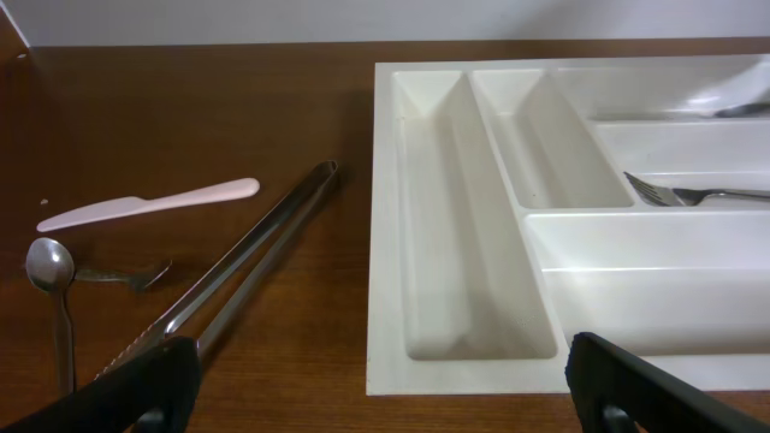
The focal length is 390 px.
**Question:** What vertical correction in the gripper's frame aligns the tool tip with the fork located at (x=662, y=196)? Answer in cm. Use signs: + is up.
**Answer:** -5.5

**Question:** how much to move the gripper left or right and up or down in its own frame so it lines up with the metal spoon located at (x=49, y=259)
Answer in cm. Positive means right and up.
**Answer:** (-23.2, -7.1)

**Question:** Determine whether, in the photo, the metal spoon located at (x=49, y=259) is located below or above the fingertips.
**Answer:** Above.

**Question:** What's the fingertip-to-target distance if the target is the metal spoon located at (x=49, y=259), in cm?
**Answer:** 28.8

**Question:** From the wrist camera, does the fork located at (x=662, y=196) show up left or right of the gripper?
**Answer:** right

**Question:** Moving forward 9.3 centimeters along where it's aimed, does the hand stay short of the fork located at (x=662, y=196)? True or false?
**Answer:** True.

